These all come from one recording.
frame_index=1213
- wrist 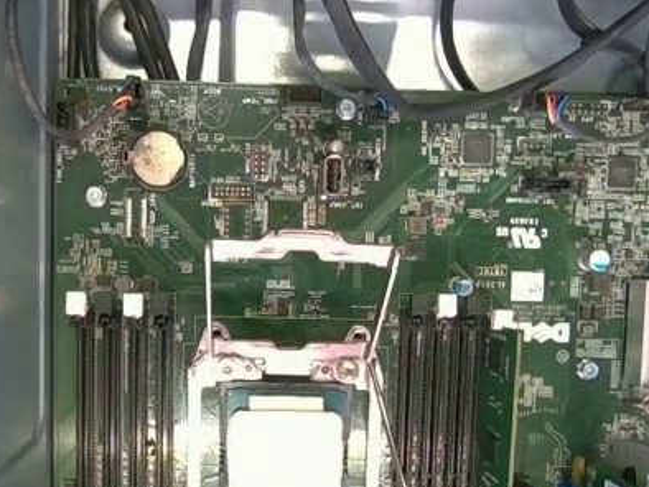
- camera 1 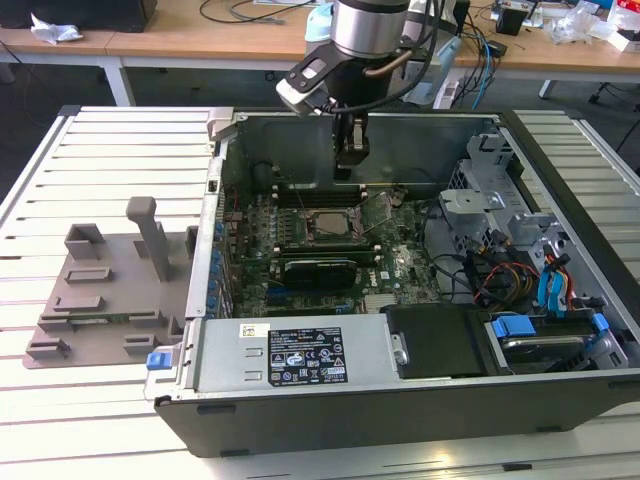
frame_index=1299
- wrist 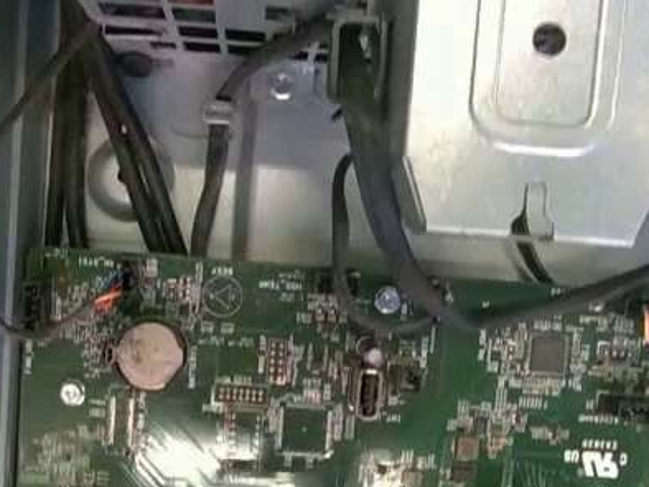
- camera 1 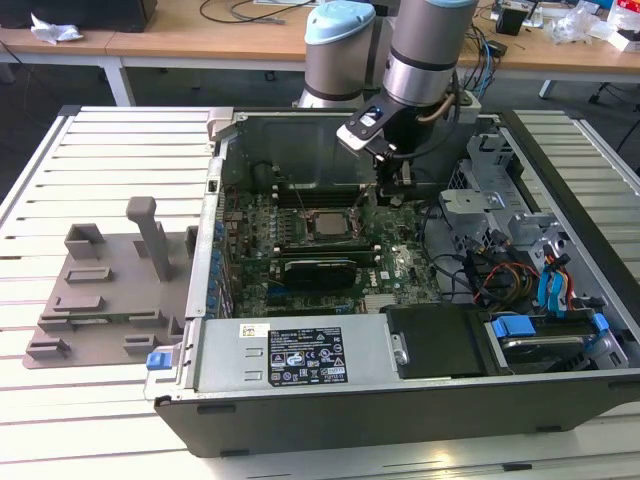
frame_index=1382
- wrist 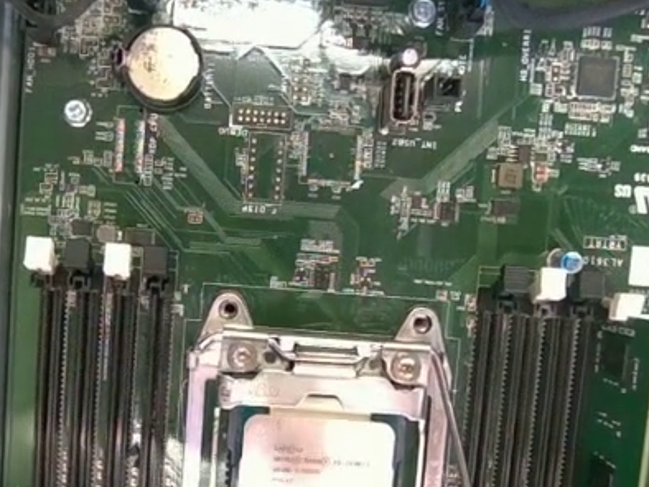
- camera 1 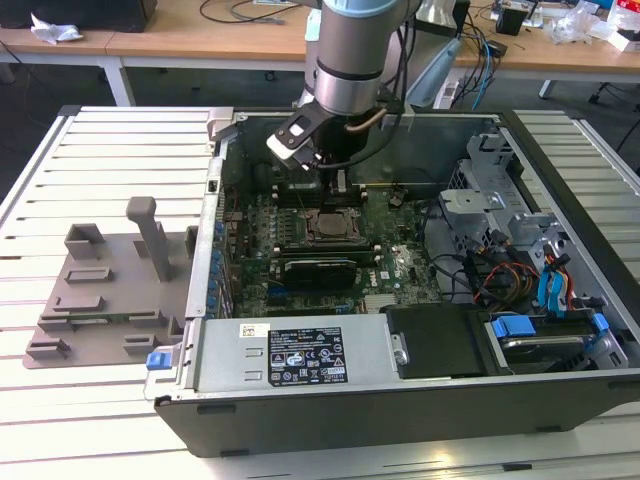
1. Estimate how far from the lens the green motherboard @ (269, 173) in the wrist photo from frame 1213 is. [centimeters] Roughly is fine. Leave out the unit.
25
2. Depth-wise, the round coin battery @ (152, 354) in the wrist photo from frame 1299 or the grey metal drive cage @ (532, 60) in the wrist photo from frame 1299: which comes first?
grey metal drive cage
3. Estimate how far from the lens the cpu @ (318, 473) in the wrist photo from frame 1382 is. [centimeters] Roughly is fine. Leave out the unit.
18
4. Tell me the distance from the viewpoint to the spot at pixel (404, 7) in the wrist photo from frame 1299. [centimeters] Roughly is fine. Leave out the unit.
13
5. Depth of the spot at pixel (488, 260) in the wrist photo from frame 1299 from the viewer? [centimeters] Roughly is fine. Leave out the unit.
22
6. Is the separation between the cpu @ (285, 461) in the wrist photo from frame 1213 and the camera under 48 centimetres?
yes
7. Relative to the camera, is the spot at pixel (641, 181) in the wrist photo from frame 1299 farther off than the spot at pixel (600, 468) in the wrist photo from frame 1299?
no
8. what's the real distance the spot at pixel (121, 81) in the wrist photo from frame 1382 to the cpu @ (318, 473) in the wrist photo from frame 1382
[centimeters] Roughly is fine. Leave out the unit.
12
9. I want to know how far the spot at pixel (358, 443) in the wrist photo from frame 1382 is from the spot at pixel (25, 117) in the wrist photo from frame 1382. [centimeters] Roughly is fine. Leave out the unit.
13
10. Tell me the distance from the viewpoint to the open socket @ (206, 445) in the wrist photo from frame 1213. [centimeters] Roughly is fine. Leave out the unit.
25
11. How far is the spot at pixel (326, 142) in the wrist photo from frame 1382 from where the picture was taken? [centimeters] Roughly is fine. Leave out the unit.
19
